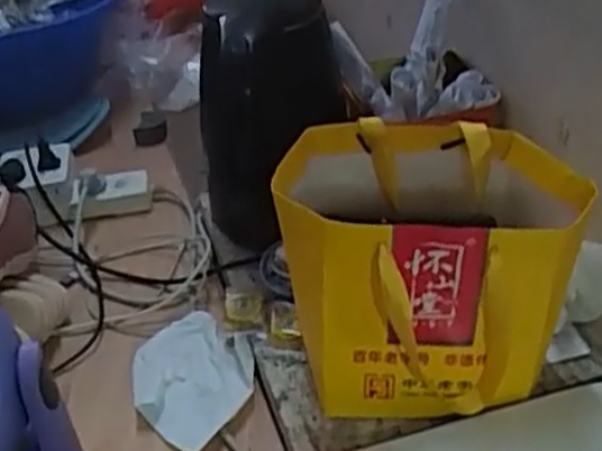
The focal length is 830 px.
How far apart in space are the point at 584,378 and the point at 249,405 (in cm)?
29.2

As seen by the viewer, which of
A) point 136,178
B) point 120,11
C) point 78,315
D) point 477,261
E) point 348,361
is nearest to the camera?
point 477,261

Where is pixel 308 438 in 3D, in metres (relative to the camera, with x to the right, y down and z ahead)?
(0.006, 0.176, 0.689)

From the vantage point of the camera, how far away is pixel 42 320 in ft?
2.688

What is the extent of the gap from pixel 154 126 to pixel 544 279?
66.7 cm

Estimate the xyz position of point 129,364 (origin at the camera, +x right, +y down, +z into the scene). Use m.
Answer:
(-0.167, 0.135, 0.808)

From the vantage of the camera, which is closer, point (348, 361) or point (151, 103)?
point (348, 361)

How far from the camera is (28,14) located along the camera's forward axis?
3.529 feet

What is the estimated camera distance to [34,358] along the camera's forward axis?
620 millimetres

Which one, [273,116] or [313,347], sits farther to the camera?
[273,116]

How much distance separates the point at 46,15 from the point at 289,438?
663 mm

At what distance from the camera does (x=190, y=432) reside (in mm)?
731

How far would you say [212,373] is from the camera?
785 mm

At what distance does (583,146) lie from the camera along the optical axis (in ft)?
2.343

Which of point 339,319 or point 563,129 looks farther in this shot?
point 563,129

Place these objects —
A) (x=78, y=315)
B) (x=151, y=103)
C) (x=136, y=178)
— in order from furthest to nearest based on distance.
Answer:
(x=151, y=103) → (x=136, y=178) → (x=78, y=315)

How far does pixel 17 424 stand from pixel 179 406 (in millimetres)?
172

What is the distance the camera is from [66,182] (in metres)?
0.999

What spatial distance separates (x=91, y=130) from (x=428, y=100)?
21.68 inches

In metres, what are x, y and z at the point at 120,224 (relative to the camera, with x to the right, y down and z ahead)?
(-0.221, -0.001, 1.017)

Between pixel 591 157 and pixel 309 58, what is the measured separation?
0.262 metres

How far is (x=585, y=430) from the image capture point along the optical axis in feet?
2.131

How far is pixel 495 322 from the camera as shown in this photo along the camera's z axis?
0.637m
